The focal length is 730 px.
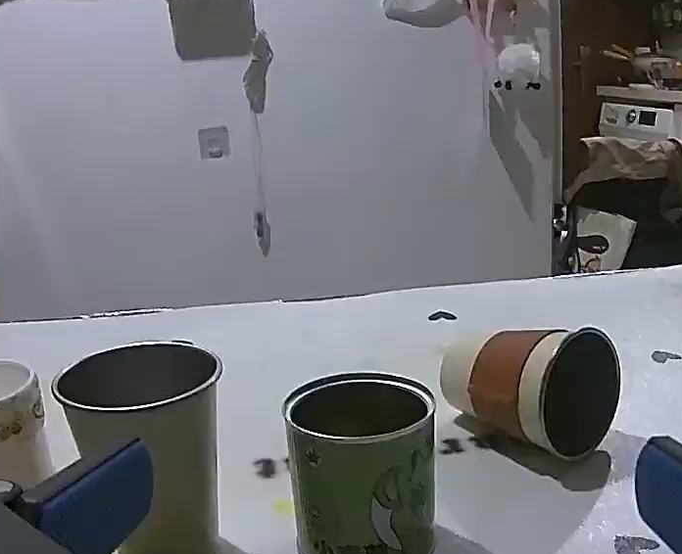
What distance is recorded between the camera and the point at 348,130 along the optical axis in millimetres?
1326

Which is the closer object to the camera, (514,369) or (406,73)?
(514,369)

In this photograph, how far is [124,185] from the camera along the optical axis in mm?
1308

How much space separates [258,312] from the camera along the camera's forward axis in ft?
2.404

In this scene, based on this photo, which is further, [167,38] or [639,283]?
[167,38]

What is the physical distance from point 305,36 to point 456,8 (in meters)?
0.284

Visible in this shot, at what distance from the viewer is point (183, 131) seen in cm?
129.5

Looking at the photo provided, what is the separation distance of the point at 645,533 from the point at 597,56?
11.234ft

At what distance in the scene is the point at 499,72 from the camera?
130.1 centimetres

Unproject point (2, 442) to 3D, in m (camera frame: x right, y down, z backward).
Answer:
(-0.161, 0.078, -0.315)

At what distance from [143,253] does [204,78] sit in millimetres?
344

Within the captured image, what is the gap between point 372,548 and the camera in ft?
1.074

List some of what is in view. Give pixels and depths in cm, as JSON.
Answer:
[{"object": "brown-banded cup", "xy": [533, 391], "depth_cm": 40.6}, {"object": "upright green tin", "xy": [361, 479], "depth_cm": 31.7}]

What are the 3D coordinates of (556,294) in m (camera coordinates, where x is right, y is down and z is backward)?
(0.227, 0.019, -0.752)

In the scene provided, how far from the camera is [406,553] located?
0.334 metres

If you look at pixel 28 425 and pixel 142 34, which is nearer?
pixel 28 425

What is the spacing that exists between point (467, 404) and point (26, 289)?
43.60 inches

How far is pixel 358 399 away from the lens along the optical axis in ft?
1.230
